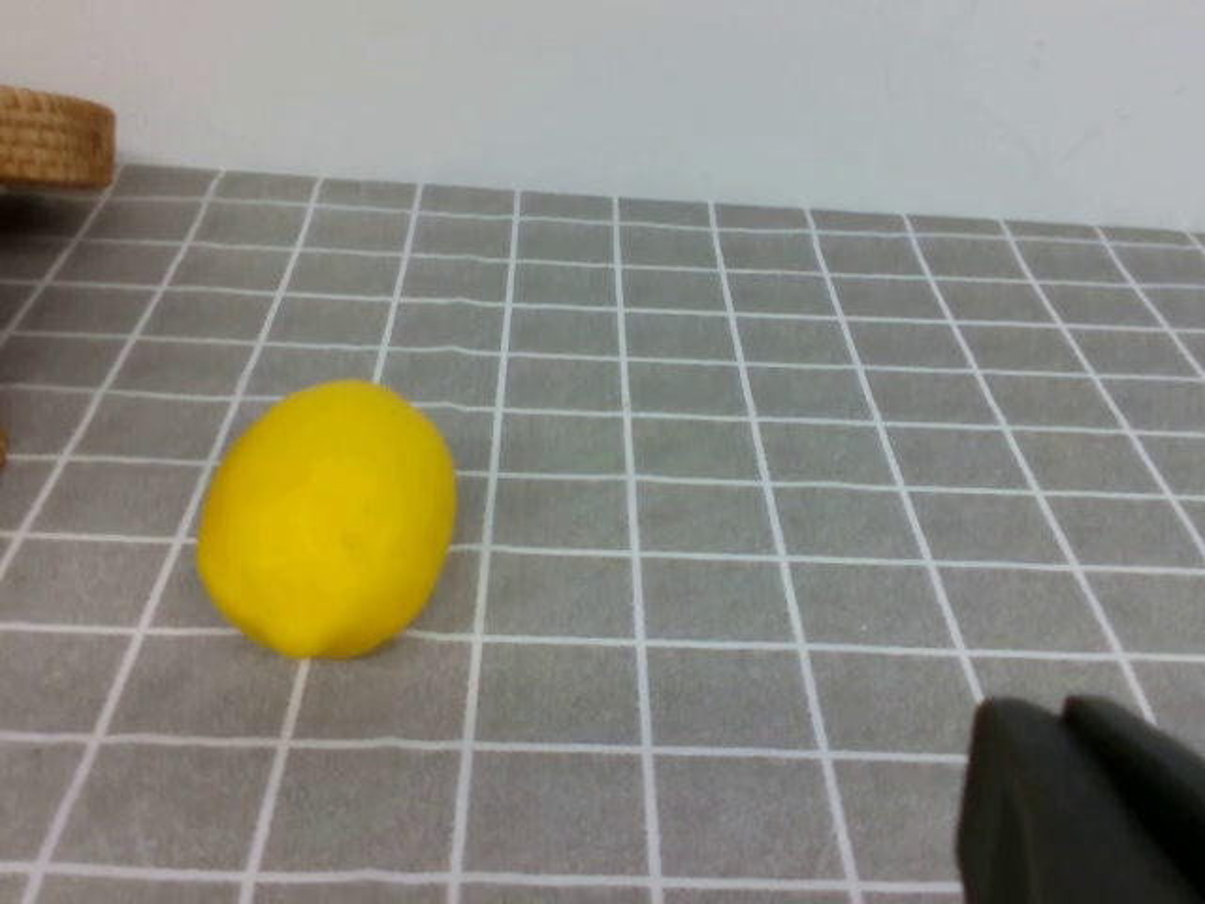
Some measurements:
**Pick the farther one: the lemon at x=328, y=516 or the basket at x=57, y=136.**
The basket.

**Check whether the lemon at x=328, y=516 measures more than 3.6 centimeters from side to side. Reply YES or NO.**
YES.

